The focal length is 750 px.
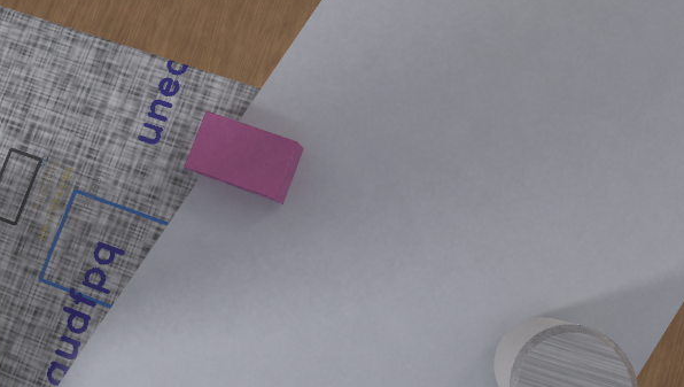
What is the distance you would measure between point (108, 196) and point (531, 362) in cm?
33.8

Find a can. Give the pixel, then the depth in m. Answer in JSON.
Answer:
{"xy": [566, 381], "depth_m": 0.394}

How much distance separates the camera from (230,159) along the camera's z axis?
0.53m

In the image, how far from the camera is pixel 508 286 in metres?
0.52

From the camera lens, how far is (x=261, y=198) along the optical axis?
1.814 ft

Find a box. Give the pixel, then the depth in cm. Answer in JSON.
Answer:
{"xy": [245, 156], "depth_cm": 53.0}

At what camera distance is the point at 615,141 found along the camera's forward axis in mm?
526

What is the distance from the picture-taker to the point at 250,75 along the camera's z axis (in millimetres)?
1425

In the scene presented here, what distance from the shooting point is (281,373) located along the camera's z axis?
0.54 meters

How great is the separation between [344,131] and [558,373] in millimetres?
238

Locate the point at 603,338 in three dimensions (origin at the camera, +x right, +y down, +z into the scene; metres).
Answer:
(0.138, 0.076, 0.396)

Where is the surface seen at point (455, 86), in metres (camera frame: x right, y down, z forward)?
(0.083, -0.079, 0.545)

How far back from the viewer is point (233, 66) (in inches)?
56.37

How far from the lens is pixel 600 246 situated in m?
0.52
